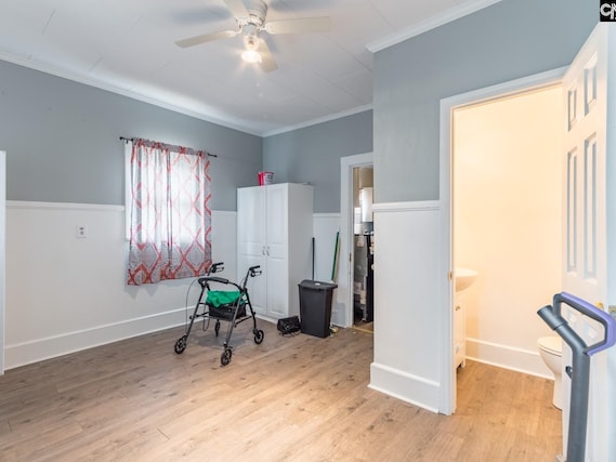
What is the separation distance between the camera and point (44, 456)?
167 centimetres

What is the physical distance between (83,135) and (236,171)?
190 centimetres

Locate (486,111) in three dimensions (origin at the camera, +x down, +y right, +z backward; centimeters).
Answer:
(-110, 164, -302)

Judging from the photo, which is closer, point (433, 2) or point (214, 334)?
point (433, 2)

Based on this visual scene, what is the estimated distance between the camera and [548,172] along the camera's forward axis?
276 cm

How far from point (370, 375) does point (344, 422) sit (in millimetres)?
587

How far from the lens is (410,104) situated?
236 centimetres

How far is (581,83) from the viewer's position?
1487 millimetres

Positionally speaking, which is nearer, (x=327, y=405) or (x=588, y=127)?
(x=588, y=127)

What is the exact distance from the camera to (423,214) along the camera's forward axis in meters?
2.27

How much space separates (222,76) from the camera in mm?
3013

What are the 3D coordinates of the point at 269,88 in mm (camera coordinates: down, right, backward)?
(-1477, -408, -3280)

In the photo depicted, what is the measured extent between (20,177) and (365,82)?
329 cm

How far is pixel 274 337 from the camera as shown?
11.8 ft

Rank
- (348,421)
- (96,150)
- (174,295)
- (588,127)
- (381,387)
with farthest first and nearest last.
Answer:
(174,295) > (96,150) > (381,387) > (348,421) > (588,127)

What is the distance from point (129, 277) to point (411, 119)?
316cm

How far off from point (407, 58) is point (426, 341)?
205 centimetres

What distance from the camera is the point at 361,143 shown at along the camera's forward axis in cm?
392

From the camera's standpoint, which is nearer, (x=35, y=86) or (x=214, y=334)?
(x=35, y=86)

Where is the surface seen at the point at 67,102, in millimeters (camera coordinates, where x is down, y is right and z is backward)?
(-1234, -2302, -2954)

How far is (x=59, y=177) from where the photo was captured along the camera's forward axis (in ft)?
9.54

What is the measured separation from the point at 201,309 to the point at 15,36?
3199 millimetres

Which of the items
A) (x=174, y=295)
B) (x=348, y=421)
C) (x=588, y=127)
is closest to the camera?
(x=588, y=127)
